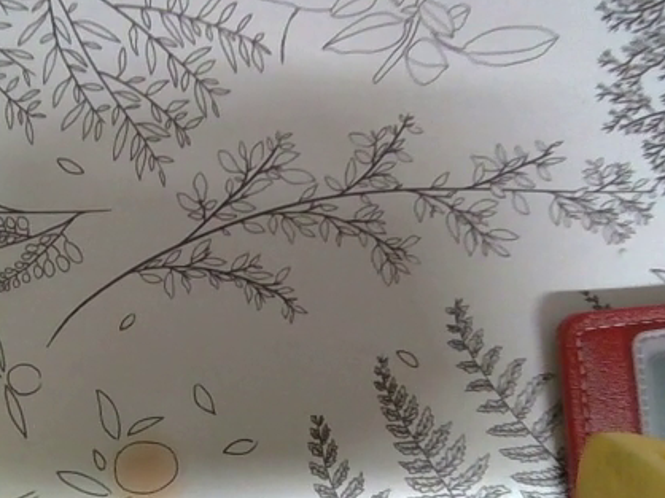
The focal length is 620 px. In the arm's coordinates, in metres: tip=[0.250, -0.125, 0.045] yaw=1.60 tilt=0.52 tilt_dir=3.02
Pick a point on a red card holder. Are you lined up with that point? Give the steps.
Red card holder: pixel (597, 339)
Going straight down, the gripper lands at: (265, 415)
Gap right in the picture ≈ 0.071 m
Gap up in the picture ≈ 0.014 m
Picture right, in the arm's axes = (cos(yaw), sin(yaw)) = (cos(1.60), sin(1.60)) = (-0.029, 1.000)
Picture up, in the arm's axes = (-sin(yaw), cos(yaw)) = (-1.000, -0.029)
Move = gap right × picture right + gap up × picture up = 0.071 × (-0.029, 1.000) + 0.014 × (-1.000, -0.029) = (-0.016, 0.071) m
Goal = tip + move = (0.250, -0.125) + (-0.016, 0.071) = (0.234, -0.054) m
Length of the move = √((-0.016)² + 0.071²) = 0.073 m
Lined up (within 0.02 m)? 0.073 ≥ 0.02, so no
